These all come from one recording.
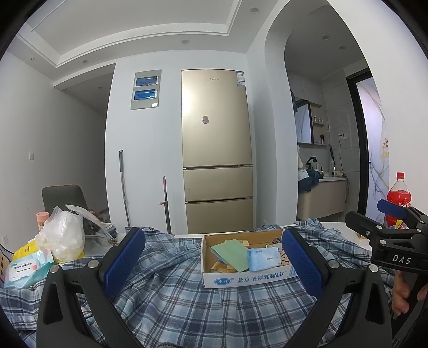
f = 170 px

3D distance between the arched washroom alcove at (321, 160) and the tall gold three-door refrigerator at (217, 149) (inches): 62.5
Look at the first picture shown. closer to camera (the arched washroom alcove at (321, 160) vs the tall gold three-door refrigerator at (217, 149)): tall gold three-door refrigerator
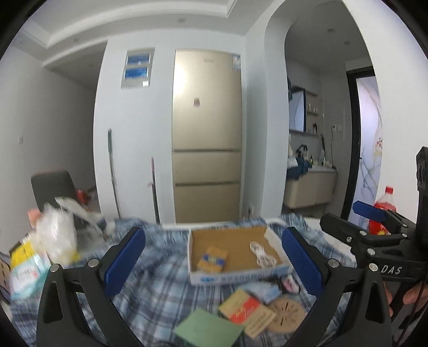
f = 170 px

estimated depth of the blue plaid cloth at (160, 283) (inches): 11.4
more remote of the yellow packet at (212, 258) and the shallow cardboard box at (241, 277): yellow packet
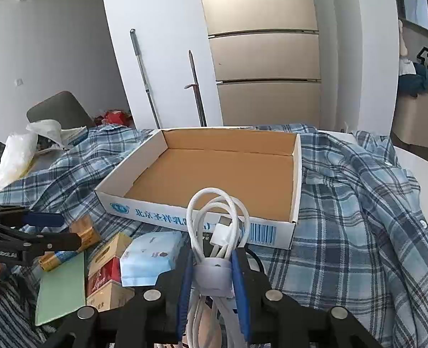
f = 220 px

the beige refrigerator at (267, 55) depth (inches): 36.0
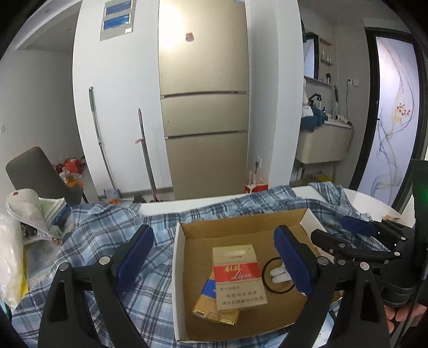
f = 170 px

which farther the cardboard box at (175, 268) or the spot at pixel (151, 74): spot at pixel (151, 74)
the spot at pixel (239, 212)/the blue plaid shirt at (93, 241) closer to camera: blue plaid shirt at (93, 241)
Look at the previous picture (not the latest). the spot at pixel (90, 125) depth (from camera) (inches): 41.5
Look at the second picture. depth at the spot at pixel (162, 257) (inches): 14.4
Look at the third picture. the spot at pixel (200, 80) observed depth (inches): 61.2
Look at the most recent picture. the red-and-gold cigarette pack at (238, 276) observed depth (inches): 6.7
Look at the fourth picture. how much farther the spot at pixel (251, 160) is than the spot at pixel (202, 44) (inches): 37.5
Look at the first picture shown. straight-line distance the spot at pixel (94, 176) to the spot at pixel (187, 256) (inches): 140.9
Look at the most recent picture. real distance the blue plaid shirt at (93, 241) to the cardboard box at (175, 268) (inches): 6.6
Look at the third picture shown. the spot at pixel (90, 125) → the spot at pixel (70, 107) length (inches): 6.6
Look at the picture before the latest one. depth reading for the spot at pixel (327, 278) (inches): 6.4
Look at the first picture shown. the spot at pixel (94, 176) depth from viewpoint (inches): 114.1
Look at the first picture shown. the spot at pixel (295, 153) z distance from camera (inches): 53.9
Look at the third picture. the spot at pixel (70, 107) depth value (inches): 35.7
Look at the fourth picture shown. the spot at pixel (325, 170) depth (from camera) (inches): 76.9
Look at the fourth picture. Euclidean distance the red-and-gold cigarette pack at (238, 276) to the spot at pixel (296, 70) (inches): 51.7
